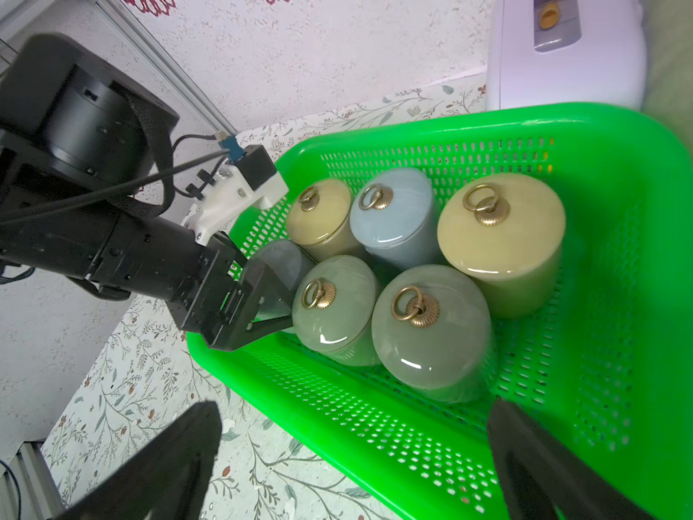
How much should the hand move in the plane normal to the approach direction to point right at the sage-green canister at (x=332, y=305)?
18mm to the left; 48mm down
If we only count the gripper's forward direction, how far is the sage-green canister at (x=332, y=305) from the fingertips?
125mm
